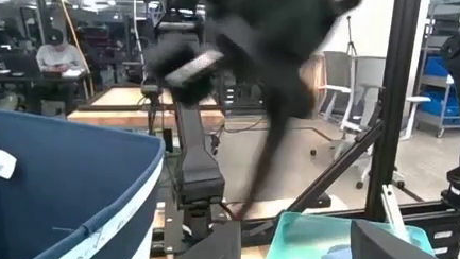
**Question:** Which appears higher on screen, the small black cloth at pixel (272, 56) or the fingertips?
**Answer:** In the image, the small black cloth at pixel (272, 56) appears higher than the fingertips.

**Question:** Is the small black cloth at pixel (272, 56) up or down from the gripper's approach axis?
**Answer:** It's up in the gripper's frame.

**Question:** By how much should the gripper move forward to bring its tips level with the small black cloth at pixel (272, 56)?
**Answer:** Roughly 18.7 cm ahead of the tips.

